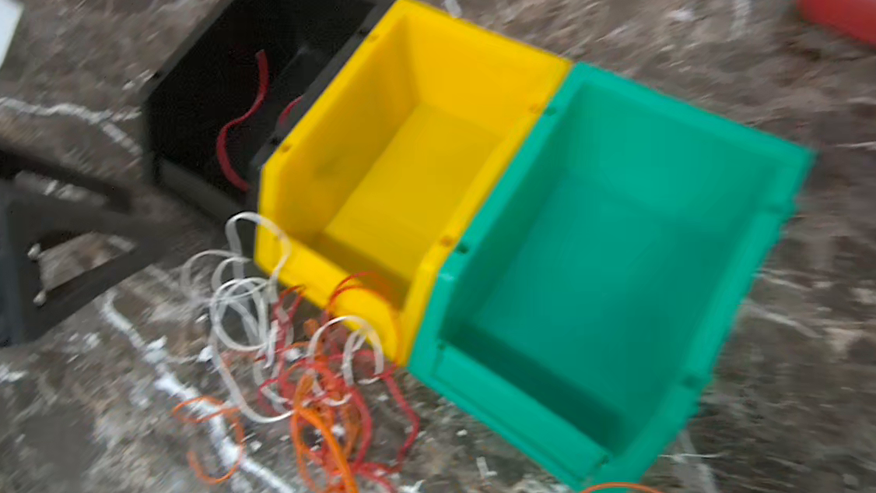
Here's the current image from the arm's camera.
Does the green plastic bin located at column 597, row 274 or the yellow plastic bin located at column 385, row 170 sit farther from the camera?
the yellow plastic bin
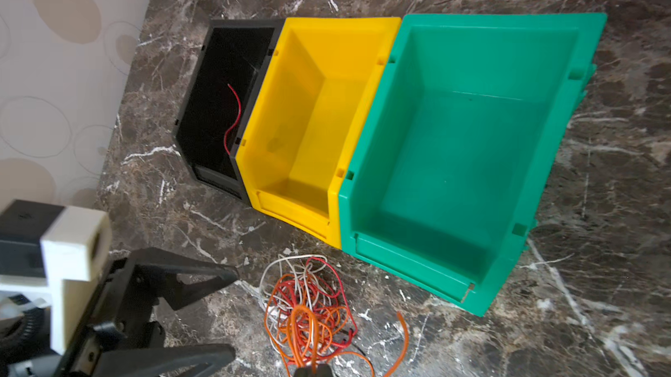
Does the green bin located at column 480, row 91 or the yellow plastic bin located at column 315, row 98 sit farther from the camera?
the yellow plastic bin
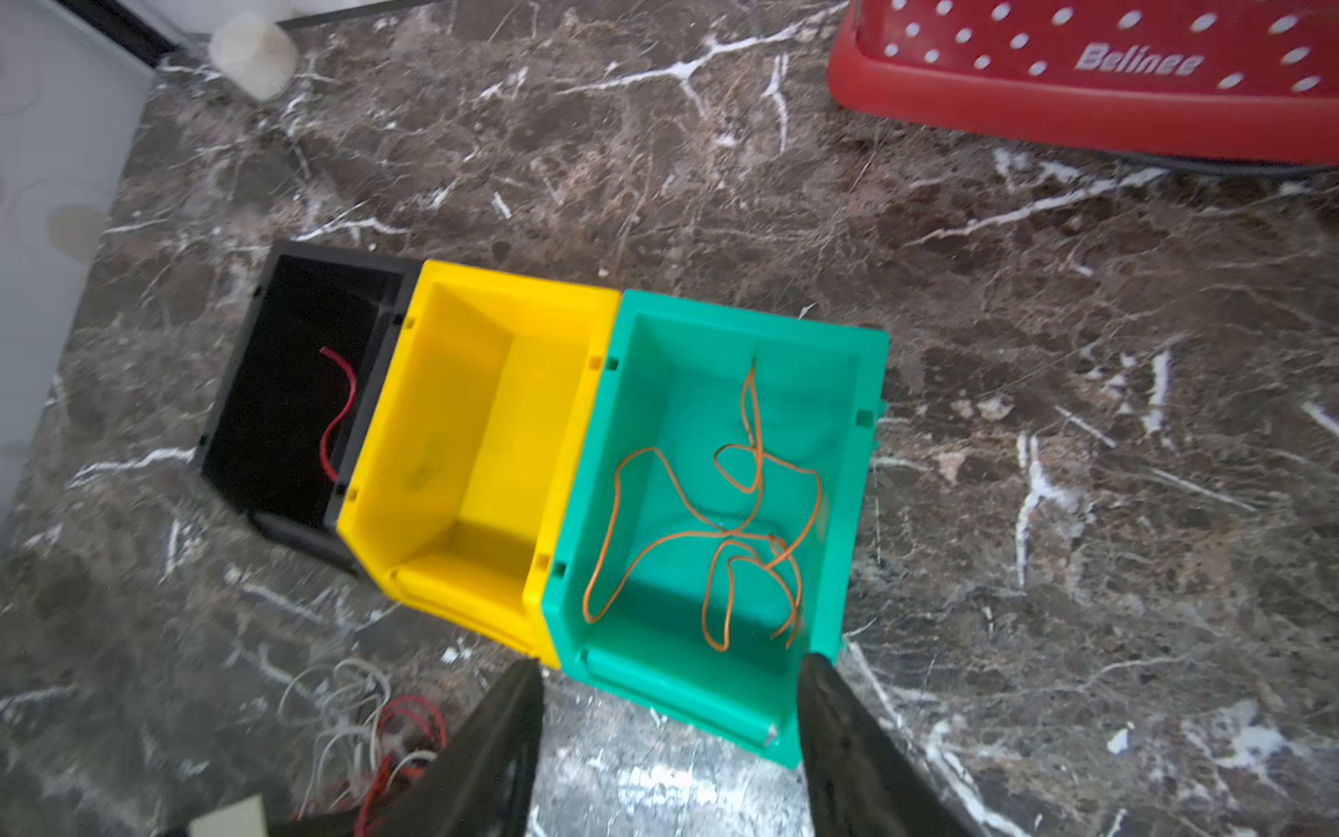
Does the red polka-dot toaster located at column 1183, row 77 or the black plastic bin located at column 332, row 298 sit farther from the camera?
the black plastic bin
